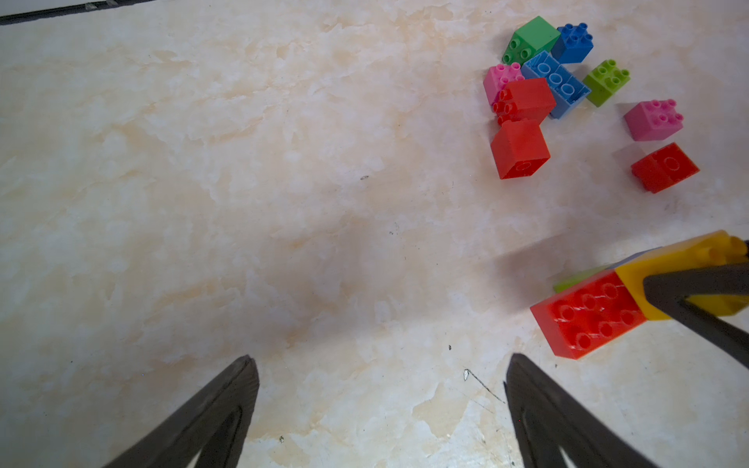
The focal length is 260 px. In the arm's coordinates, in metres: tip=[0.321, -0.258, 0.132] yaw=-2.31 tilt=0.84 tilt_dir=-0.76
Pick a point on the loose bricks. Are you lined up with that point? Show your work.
Loose bricks: pixel (538, 81)
Going straight down, the gripper lands at: (375, 350)
Offset right in the picture ≈ 0.159 m
Offset up in the picture ≈ 0.225 m
Picture right, in the arm's axes = (cos(yaw), sin(yaw)) = (cos(-2.31), sin(-2.31)) = (-0.674, -0.739)
Picture up, in the arm's axes = (-sin(yaw), cos(yaw)) = (0.739, -0.674)
Move = offset right · picture right + offset up · picture up = 0.159 · (-0.674, -0.739) + 0.225 · (0.739, -0.674) = (0.059, -0.269) m
Goal = tip + move = (0.321, -0.258) + (0.059, -0.269) = (0.380, -0.527) m
Length of the move = √(0.059² + (-0.269)²) = 0.275 m
Lined up (within 0.02 m)? 0.275 ≥ 0.02, so no
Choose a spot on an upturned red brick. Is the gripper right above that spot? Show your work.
Upturned red brick: pixel (664, 167)
Going straight down, the gripper lands at: (375, 350)
Offset right in the picture ≈ 0.265 m
Offset up in the picture ≈ 0.143 m
Picture right, in the arm's axes = (cos(yaw), sin(yaw)) = (cos(-2.31), sin(-2.31)) = (-0.674, -0.739)
Picture up, in the arm's axes = (-sin(yaw), cos(yaw)) = (0.739, -0.674)
Move = offset right · picture right + offset up · picture up = 0.265 · (-0.674, -0.739) + 0.143 · (0.739, -0.674) = (-0.073, -0.292) m
Goal = tip + move = (0.321, -0.258) + (-0.073, -0.292) = (0.248, -0.550) m
Length of the move = √((-0.073)² + (-0.292)²) = 0.301 m
Lined up (within 0.02 m)? 0.301 ≥ 0.02, so no
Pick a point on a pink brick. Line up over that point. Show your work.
Pink brick: pixel (654, 119)
Going straight down, the gripper lands at: (375, 350)
Offset right in the picture ≈ 0.274 m
Offset up in the picture ≈ 0.193 m
Picture right, in the arm's axes = (cos(yaw), sin(yaw)) = (cos(-2.31), sin(-2.31)) = (-0.674, -0.739)
Picture up, in the arm's axes = (-sin(yaw), cos(yaw)) = (0.739, -0.674)
Move = offset right · picture right + offset up · picture up = 0.274 · (-0.674, -0.739) + 0.193 · (0.739, -0.674) = (-0.042, -0.333) m
Goal = tip + move = (0.321, -0.258) + (-0.042, -0.333) = (0.279, -0.591) m
Length of the move = √((-0.042)² + (-0.333)²) = 0.336 m
Already lined up (within 0.02 m)? 0.336 ≥ 0.02, so no
